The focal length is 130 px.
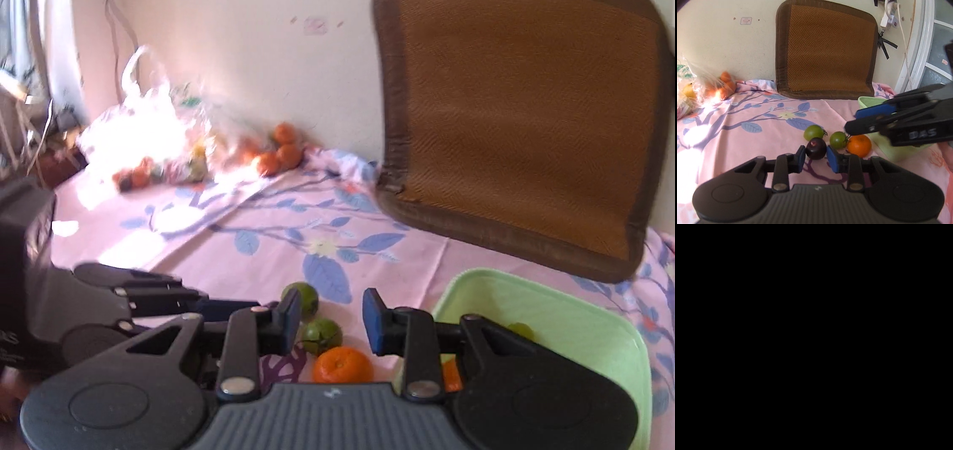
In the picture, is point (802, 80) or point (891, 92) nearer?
point (802, 80)

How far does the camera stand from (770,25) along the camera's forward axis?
27.1 cm

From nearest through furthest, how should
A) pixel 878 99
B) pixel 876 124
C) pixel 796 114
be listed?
pixel 876 124 < pixel 796 114 < pixel 878 99

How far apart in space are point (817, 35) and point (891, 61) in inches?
15.88

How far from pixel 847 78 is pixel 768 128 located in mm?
351

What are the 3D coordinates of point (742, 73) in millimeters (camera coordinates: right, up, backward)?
(-228, 136, -321)

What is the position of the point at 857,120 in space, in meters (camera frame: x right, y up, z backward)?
(0.044, -0.002, -0.137)

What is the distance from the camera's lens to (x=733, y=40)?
0.25 m

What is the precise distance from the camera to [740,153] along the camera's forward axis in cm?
14.5

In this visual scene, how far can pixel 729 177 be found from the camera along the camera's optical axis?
57 mm

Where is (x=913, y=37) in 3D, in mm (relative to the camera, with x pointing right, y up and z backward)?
(505, 430, -436)

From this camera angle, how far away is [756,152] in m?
0.15

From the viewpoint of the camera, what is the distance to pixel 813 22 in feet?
0.98

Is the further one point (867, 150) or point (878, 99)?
point (878, 99)

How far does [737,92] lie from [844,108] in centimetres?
30.3

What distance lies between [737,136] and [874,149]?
0.740ft

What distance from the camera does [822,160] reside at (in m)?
0.17

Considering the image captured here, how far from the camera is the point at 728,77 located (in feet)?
0.91

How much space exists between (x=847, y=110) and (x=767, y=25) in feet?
1.06

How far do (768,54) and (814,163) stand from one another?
327 millimetres

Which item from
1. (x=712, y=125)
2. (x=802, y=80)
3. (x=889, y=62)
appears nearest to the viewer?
(x=712, y=125)

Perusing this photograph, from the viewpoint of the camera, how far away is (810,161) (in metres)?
0.16

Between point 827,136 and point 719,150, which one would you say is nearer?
point 719,150
